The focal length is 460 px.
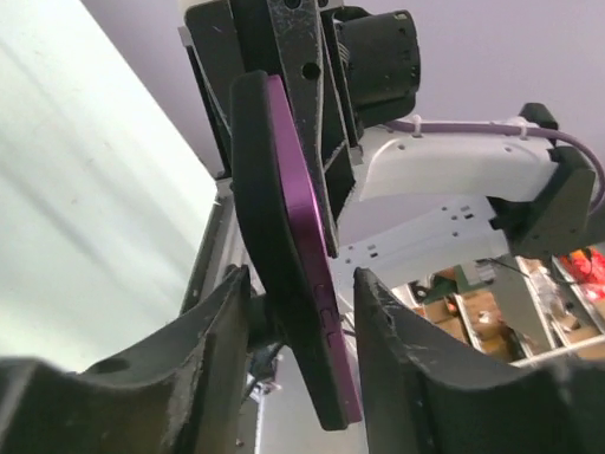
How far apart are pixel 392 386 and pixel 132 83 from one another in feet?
2.031

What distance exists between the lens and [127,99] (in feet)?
1.913

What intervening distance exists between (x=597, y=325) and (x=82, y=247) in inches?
170.22

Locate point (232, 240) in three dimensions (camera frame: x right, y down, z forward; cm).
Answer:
(-10.5, 2.0, 69.5)

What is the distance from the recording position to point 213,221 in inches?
26.40

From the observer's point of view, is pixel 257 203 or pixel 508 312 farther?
pixel 508 312

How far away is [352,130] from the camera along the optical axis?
0.251m

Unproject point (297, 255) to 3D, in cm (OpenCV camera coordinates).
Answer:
(-0.1, 0.8, 12.1)

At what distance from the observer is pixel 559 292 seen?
407.8 cm

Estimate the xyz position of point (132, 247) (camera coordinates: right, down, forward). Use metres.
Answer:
(-0.177, 0.021, 0.482)

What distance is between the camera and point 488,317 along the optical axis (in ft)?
13.962

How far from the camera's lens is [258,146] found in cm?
12.2

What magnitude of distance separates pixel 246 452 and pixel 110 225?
0.284 metres

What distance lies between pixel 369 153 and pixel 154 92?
1.593 ft

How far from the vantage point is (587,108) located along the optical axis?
0.741 m

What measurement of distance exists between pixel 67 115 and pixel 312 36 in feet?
1.202

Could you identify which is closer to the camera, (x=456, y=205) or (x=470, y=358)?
(x=470, y=358)

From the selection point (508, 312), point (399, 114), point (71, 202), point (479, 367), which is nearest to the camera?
point (479, 367)

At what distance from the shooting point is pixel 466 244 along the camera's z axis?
455mm

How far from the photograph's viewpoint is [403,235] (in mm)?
486

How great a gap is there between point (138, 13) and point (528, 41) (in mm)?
576

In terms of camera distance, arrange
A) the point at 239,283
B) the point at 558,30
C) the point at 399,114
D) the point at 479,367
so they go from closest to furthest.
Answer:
the point at 479,367, the point at 239,283, the point at 399,114, the point at 558,30

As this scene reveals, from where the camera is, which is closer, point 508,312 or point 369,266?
point 369,266
